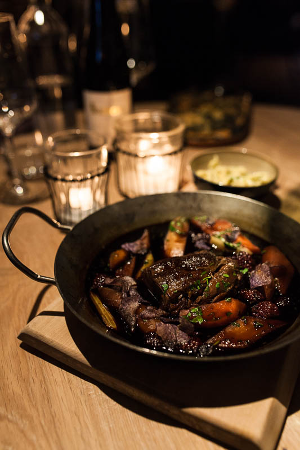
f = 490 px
A ruler laid along the roasted carrot at [244, 332] would read about 6.3 cm.
A ruler laid along the drinking glass at [76, 174] would read about 10.3 cm.
To grasp the roasted carrot at [244, 332], the gripper must open about 2.3 cm.
For the wine bottle label at [106, 109], the width is 7.3 cm.
For the lit candle in glass at [148, 153], the width is 9.9 cm.
